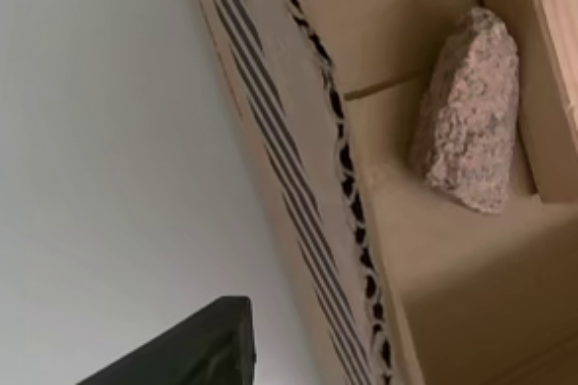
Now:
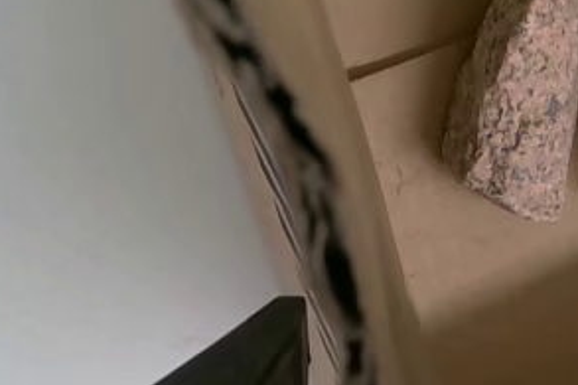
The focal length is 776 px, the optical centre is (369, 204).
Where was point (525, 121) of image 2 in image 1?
[471, 133]
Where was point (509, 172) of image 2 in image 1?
[460, 172]
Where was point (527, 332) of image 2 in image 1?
[483, 310]
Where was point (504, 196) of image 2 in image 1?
[456, 191]
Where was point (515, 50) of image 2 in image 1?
[461, 78]
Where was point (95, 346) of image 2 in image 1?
[138, 313]
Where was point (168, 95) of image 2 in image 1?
[197, 116]
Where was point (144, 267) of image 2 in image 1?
[177, 250]
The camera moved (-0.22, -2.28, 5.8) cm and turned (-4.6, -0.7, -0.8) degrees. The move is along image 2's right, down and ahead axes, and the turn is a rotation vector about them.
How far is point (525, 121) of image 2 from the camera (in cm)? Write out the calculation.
Same point in image 1: (471, 133)
Lens distortion: small
With the camera's turn undone = (471, 133) rotated by (4.6, 0.7, 0.8) degrees = (483, 71)
Parallax in y = 71 - 121 = -50 px
Pixels from centre = 71 - 204 = -133 px
Depth = (focal length * move down - pixels from centre * move ahead) / parallax = (776 * (-2.28) - (-133) * 5.8) / (-50) = (-1769.28 - (-771.4)) / (-50) = -997.88 / (-50) = 20.0 cm
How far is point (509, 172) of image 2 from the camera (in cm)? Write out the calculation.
Same point in image 1: (460, 172)
Lens distortion: small
With the camera's turn undone = (460, 172) rotated by (4.6, 0.7, 0.8) degrees = (471, 111)
Parallax in y = 111 - 172 = -61 px
Pixels from centre = 111 - 204 = -93 px
Depth = (focal length * move down - pixels from centre * move ahead) / parallax = (776 * (-2.28) - (-93) * 5.8) / (-61) = (-1769.28 - (-539.4)) / (-61) = -1229.88 / (-61) = 20.2 cm
